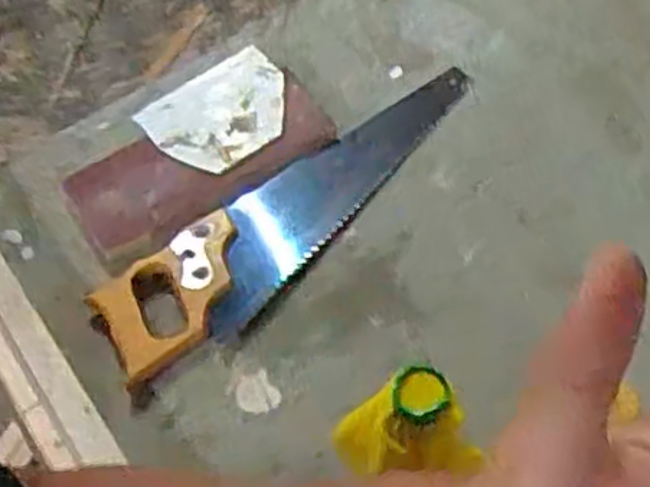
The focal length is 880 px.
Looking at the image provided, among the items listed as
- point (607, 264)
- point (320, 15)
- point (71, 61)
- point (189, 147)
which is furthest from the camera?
point (71, 61)

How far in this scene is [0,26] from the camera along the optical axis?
220.4 cm

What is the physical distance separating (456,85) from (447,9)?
0.098 metres

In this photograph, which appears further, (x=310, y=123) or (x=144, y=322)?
(x=310, y=123)

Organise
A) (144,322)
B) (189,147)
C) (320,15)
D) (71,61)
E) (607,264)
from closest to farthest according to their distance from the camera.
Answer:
(607,264) < (144,322) < (189,147) < (320,15) < (71,61)

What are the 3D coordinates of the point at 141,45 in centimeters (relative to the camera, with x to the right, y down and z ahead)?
(-44.4, -48.1, 215.7)

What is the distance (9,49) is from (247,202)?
164.2cm

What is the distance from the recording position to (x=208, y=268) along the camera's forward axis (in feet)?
2.388

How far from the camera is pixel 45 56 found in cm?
217.3

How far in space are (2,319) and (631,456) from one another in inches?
23.24

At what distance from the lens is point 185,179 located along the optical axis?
0.785 meters

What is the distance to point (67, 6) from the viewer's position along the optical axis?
2.190 meters

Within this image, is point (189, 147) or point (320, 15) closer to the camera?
point (189, 147)

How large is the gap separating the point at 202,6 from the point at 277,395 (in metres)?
1.696

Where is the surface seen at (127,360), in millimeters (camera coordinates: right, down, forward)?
(-156, 93, 702)

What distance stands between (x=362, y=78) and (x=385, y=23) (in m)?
0.067

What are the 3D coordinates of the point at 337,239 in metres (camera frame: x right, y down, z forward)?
(0.011, -0.003, 0.750)

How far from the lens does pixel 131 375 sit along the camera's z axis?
0.697 meters

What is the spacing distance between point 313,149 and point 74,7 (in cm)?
160.9

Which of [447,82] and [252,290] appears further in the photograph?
[447,82]

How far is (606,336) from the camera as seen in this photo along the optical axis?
20.4 centimetres

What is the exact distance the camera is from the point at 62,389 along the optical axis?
0.679 meters

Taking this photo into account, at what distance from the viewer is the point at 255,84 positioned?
83.6 cm
